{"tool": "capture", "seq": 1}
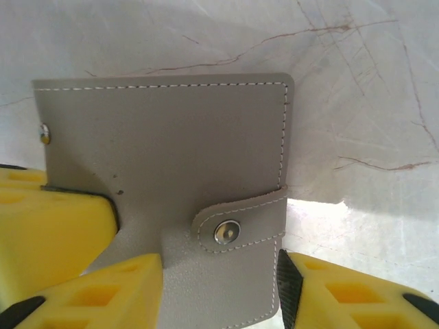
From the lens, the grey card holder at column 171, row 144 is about 84 millimeters away.
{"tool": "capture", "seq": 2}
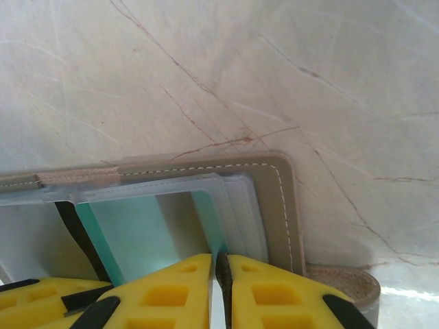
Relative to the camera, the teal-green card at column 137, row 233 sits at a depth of 97 millimeters.
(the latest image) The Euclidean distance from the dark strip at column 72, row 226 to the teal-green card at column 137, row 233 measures 30 millimeters.
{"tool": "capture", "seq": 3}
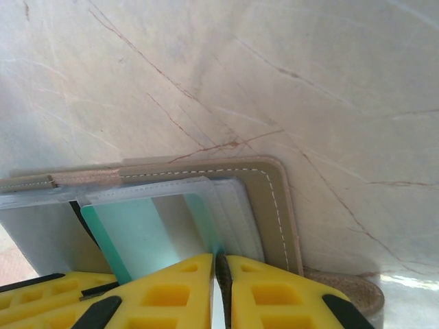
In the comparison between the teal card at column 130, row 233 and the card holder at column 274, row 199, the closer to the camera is the card holder.
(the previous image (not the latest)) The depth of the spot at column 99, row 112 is 89 millimeters.
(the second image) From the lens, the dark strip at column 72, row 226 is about 106 millimeters away.
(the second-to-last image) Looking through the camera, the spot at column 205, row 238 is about 89 millimeters away.
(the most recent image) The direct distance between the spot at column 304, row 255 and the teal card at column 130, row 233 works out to 62 millimeters.
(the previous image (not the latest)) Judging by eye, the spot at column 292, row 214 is 79 millimeters from the camera.
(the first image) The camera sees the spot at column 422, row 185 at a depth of 98 millimeters.
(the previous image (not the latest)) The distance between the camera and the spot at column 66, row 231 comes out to 108 millimeters.
